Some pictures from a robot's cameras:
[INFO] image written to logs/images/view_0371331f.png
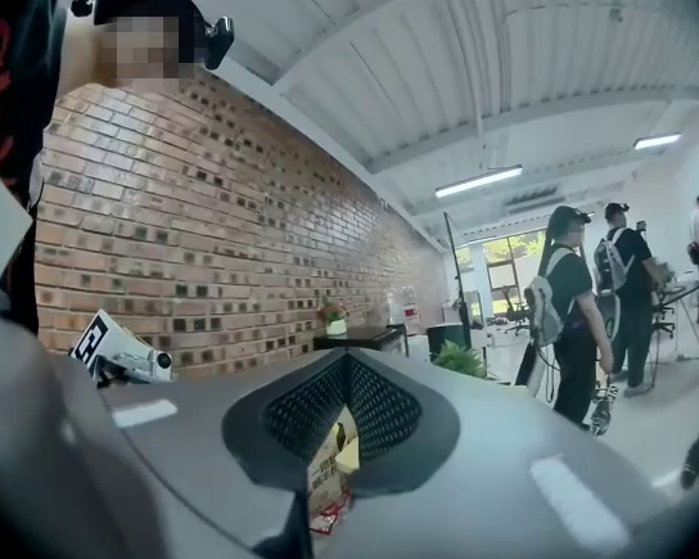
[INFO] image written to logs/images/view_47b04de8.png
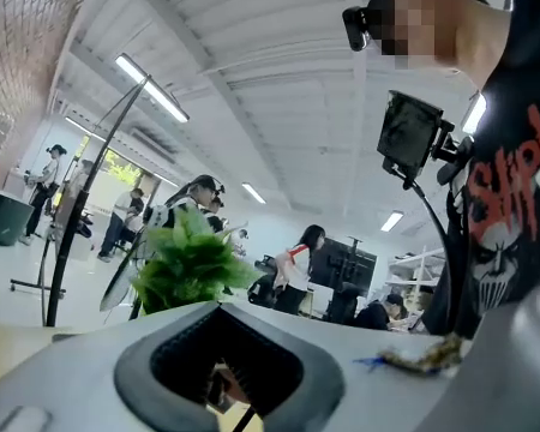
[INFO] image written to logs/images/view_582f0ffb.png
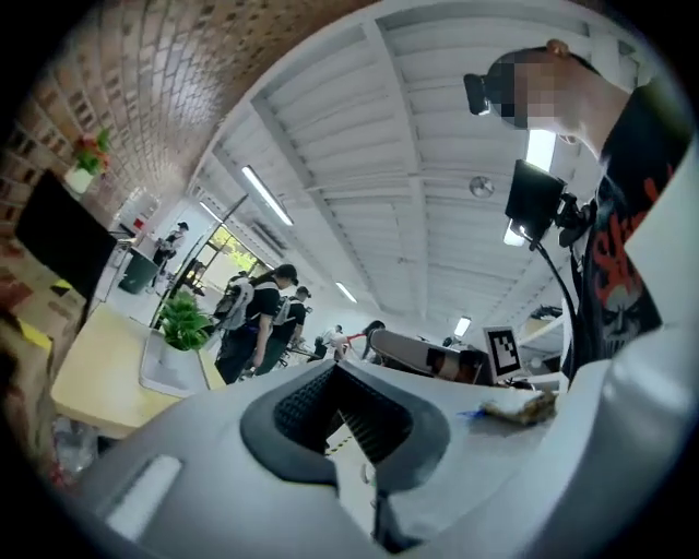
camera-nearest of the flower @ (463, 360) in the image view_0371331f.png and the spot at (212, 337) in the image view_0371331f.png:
The flower @ (463, 360) in the image view_0371331f.png
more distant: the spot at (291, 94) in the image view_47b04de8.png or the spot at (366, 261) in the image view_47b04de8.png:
The spot at (366, 261) in the image view_47b04de8.png
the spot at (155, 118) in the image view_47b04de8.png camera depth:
266.0 cm
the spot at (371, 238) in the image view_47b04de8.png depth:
452.3 cm
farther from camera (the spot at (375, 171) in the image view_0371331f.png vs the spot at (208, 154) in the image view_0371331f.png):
The spot at (375, 171) in the image view_0371331f.png
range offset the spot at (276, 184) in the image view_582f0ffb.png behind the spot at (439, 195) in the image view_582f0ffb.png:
98.5 cm
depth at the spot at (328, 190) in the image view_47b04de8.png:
409.1 cm
